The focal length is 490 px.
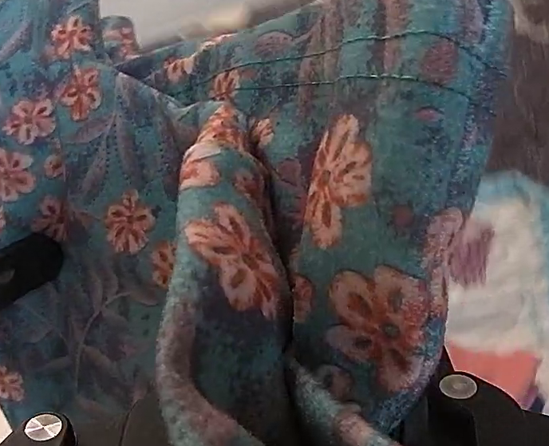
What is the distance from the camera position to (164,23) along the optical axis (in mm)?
1126

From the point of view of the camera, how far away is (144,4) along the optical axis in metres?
1.121

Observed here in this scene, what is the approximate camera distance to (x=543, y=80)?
0.699 meters

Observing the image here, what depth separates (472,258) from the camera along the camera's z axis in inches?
25.72

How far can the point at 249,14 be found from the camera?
3.309ft

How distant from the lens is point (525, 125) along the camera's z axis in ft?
2.294
